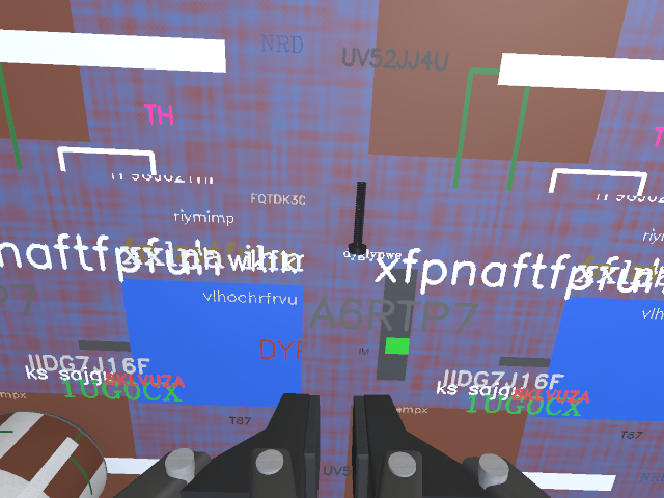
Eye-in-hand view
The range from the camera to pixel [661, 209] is 15.8 centimetres.
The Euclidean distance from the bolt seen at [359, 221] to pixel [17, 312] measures 15.7 centimetres.
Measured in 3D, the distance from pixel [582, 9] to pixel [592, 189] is 6.5 centimetres.
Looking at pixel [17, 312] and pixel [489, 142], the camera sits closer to pixel [489, 142].
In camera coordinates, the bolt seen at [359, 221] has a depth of 15.5 centimetres.
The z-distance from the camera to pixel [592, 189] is 15.6 centimetres.
